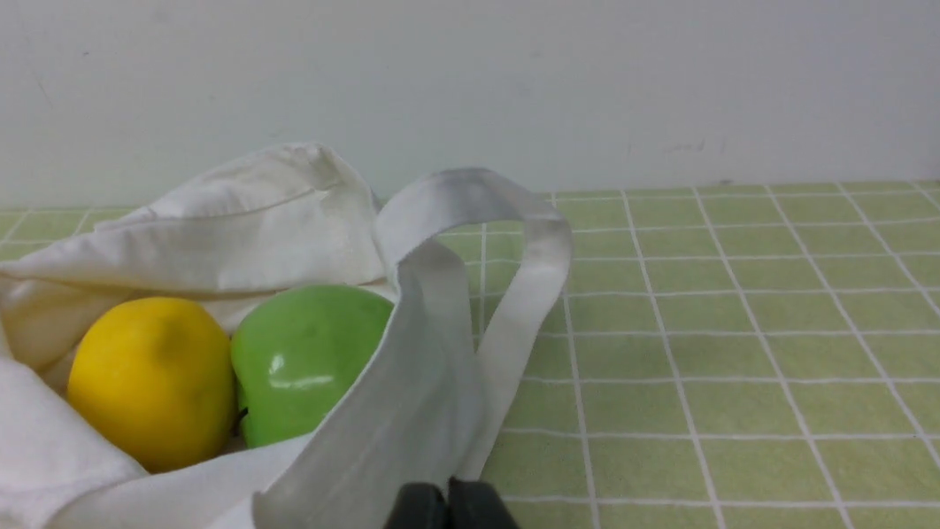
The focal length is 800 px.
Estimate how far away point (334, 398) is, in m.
0.277
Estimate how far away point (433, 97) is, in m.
0.555
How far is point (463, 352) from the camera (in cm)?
33.3
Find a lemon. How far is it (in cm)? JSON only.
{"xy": [152, 373], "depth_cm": 29.7}
